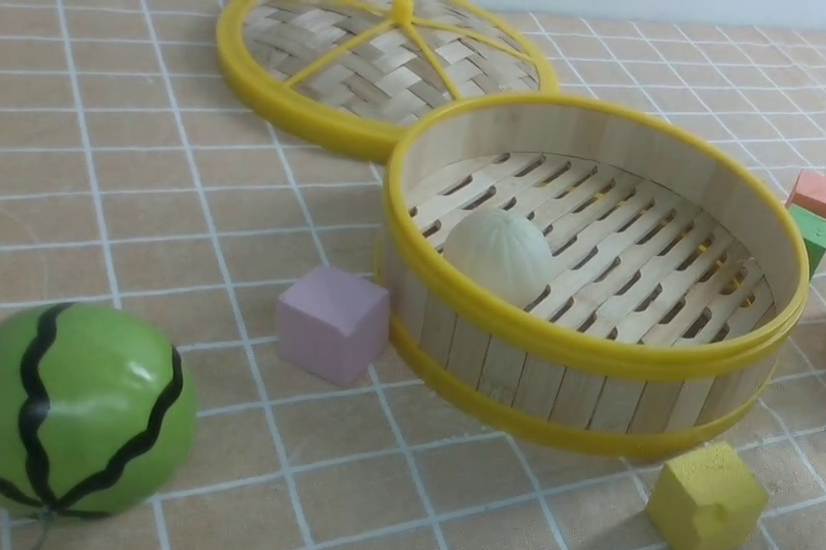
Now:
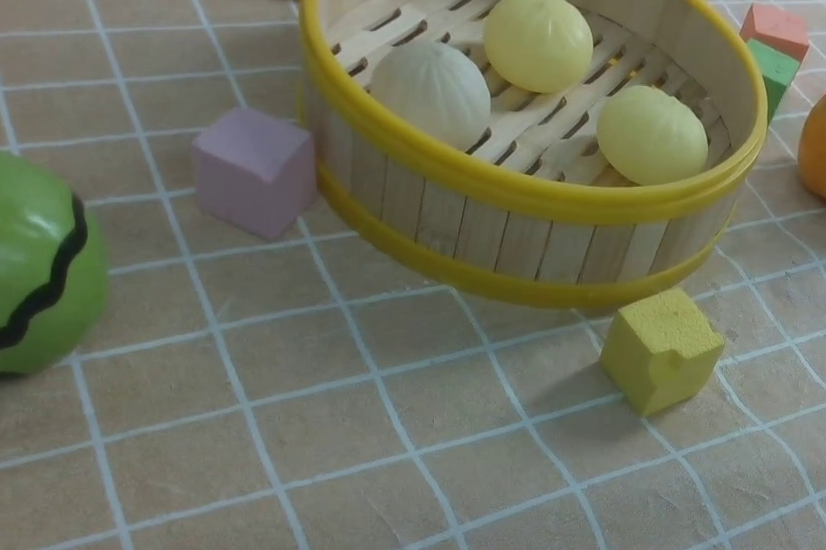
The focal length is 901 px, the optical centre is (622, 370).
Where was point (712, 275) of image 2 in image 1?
[755, 427]
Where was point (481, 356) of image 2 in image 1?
[533, 503]
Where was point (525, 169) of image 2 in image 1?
[581, 324]
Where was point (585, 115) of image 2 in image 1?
[637, 273]
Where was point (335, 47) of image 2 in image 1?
[412, 210]
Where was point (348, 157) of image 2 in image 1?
[419, 312]
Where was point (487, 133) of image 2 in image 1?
[547, 290]
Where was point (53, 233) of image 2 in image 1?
[154, 384]
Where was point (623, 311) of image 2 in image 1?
[671, 464]
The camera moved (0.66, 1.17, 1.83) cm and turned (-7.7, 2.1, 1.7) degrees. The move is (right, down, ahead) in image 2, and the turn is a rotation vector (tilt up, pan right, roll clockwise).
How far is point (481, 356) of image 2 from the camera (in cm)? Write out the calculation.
Same point in image 1: (533, 503)
Lens distortion: small
Corrected for the turn = (533, 503) rotated by (7.7, -2.1, -1.7) degrees = (503, 384)
Shift in y = 384 - 356 = 28 px
Pixels from centre = 384 - 370 = 14 px
Depth = (focal length · move down - pixels from centre · move ahead) / shift = (901 · 1.17 - 14 · 1.83) / 28 = (1054.17 - 25.62) / 28 = 1028.55 / 28 = 36.7 cm
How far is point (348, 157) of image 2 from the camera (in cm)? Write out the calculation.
Same point in image 1: (419, 312)
Lens distortion: small
Corrected for the turn = (419, 312) rotated by (7.7, -2.1, -1.7) degrees = (377, 194)
Shift in y = 194 - 157 = 37 px
Pixels from centre = 194 - 370 = -176 px
Depth = (focal length · move down - pixels from centre · move ahead) / shift = (901 · 1.17 - (-176) · 1.83) / 37 = (1054.17 - (-322.08)) / 37 = 1376.25 / 37 = 37.2 cm
